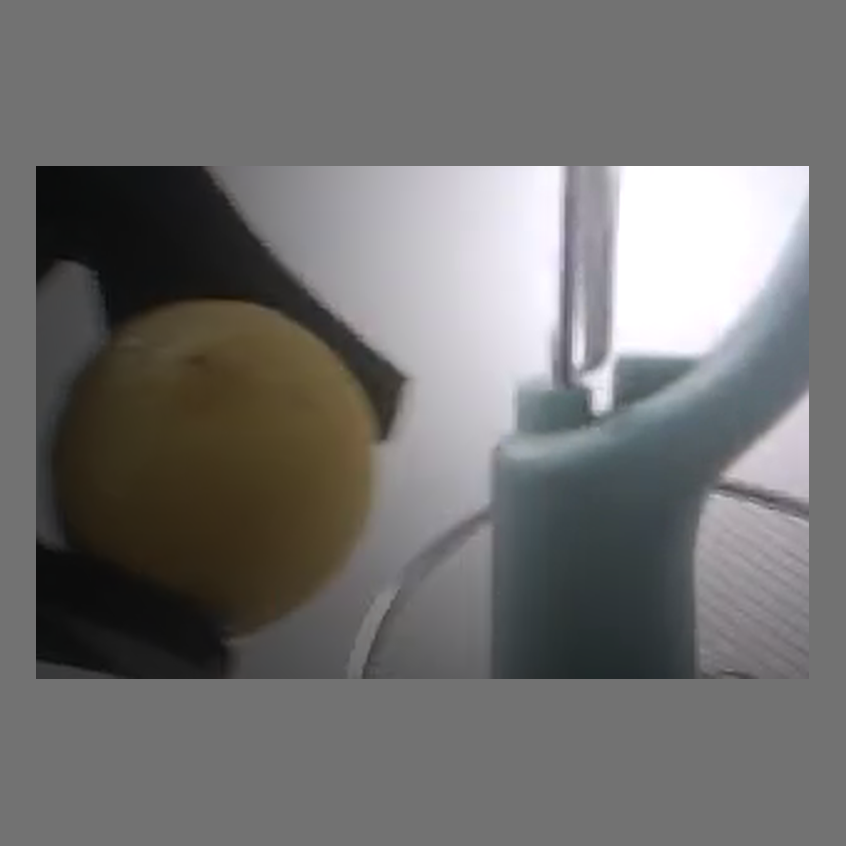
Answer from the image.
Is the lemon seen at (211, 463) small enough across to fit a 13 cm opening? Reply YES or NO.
YES
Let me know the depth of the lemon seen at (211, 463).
~21.0 cm
